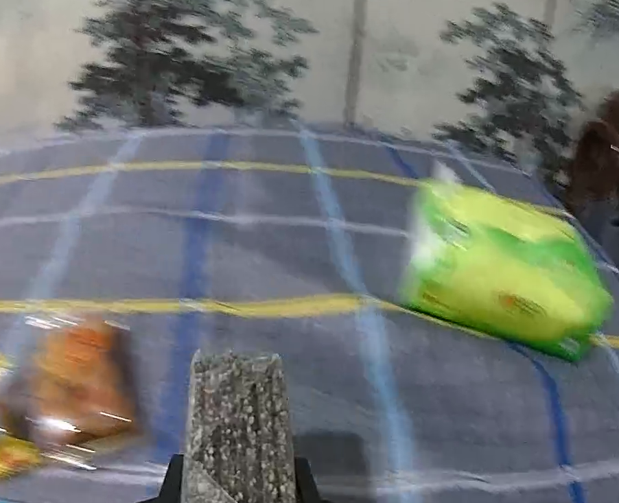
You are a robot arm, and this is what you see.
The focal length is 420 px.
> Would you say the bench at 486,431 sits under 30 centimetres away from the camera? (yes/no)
yes
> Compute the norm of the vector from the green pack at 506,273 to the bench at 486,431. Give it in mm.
91 millimetres
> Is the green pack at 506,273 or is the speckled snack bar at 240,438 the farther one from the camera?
the green pack
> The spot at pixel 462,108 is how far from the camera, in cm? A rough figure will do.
104 centimetres
